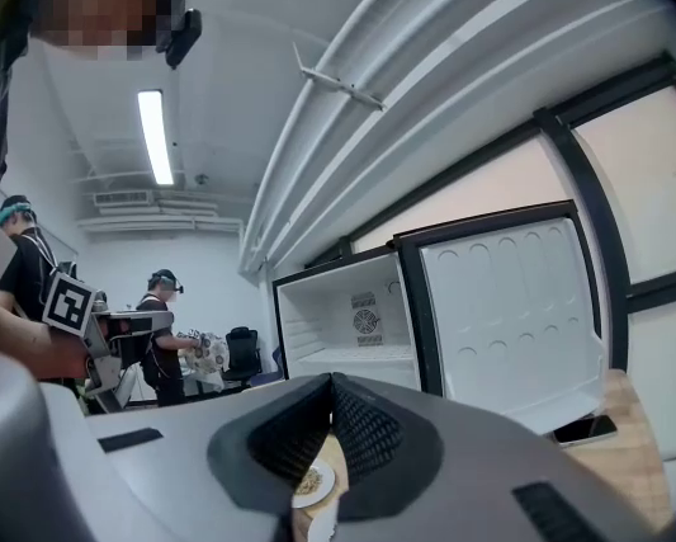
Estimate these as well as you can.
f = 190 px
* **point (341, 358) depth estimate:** 19.1 inches
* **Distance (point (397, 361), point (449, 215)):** 38.5 inches
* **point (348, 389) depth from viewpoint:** 3.4 inches
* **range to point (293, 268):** 98.8 inches
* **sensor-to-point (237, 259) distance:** 116.4 inches
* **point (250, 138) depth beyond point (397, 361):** 59.6 inches
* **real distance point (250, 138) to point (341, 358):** 99.8 inches
